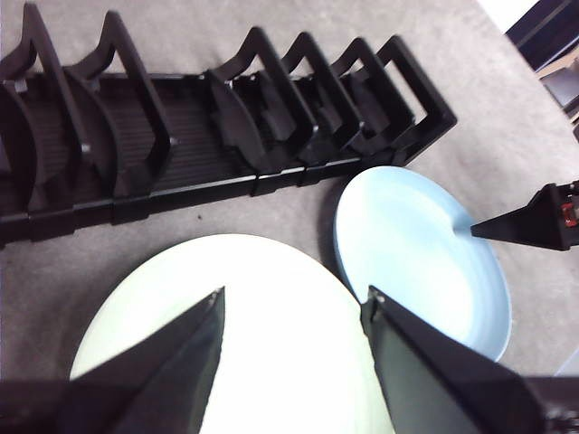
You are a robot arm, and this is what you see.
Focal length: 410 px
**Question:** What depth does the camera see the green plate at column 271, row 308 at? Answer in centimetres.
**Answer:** It's about 30.0 centimetres away.

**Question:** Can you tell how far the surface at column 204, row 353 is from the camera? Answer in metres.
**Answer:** 0.108 metres, roughly.

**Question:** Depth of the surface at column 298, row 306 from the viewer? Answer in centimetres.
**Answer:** I'd say 30.6 centimetres.

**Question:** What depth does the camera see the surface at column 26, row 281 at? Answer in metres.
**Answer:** The depth is 0.237 metres.

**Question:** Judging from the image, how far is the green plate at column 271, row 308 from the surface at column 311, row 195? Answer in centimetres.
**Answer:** About 12.2 centimetres, straight-line.

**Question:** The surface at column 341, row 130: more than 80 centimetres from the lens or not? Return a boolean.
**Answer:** False

